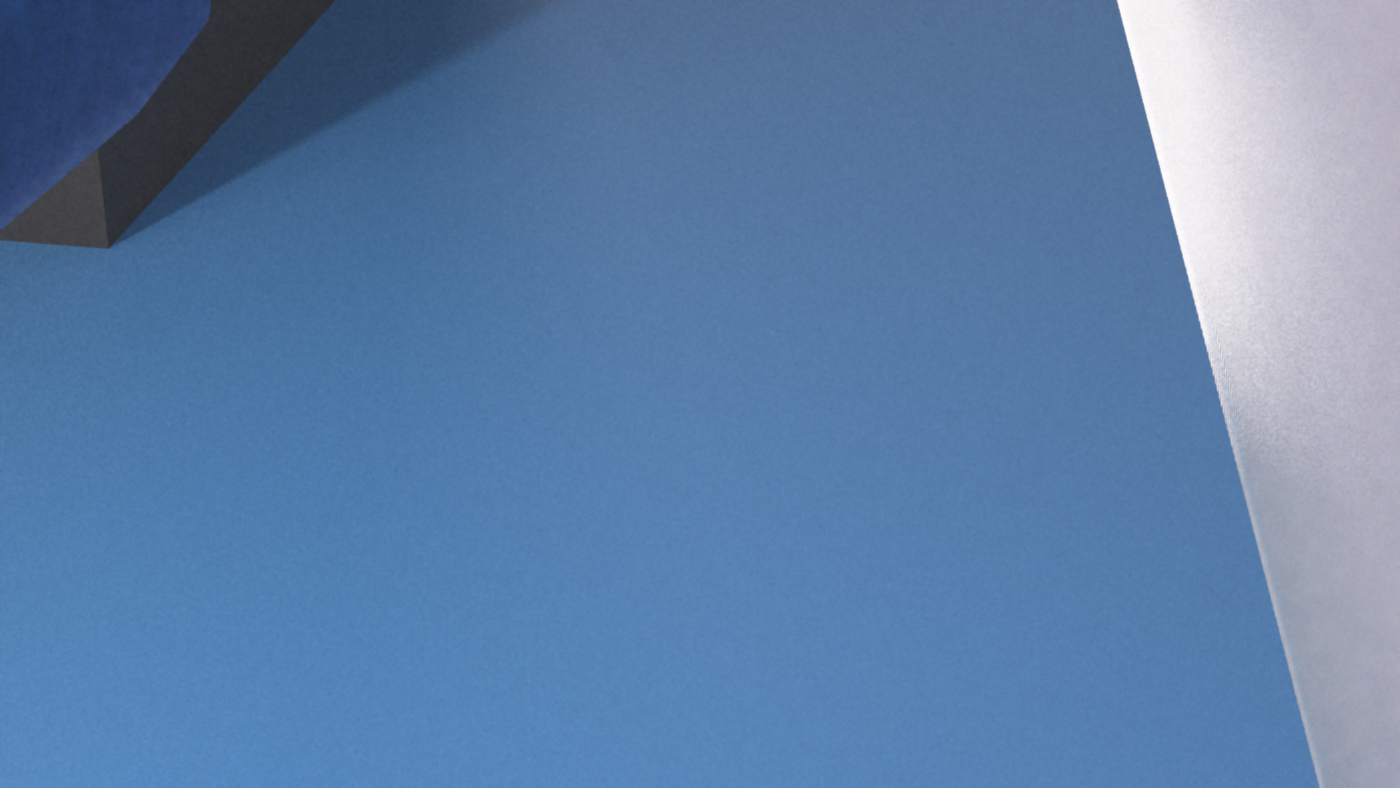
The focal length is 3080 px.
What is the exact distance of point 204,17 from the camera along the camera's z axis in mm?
379

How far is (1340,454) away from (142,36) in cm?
16.2

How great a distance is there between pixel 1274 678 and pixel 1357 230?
53.4 centimetres

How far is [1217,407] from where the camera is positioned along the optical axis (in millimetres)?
1052

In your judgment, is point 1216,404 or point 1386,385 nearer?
point 1386,385

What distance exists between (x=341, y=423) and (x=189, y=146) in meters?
0.248

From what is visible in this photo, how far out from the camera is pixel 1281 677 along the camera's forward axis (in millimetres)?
901

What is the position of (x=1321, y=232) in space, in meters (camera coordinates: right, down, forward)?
(0.078, -0.020, 0.386)

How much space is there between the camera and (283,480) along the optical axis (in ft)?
3.328

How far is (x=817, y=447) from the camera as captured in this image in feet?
3.379

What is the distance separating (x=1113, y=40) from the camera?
1.363m

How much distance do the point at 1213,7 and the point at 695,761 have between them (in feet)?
1.685

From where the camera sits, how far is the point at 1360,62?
374 millimetres

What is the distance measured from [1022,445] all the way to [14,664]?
1.109ft

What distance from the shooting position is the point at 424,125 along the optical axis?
128.5 cm

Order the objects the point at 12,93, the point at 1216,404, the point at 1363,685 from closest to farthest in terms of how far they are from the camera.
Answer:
the point at 12,93 < the point at 1363,685 < the point at 1216,404

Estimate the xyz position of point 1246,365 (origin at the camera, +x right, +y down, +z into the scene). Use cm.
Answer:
(7.2, -0.4, 40.7)

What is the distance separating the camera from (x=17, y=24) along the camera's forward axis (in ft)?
1.068

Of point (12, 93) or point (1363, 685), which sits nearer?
point (12, 93)

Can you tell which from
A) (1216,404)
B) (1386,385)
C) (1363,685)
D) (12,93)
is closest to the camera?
(12,93)

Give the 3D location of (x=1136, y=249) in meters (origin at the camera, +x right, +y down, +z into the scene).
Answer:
(0.166, -0.055, 1.167)

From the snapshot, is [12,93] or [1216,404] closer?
[12,93]

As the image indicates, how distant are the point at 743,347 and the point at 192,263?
8.73 inches
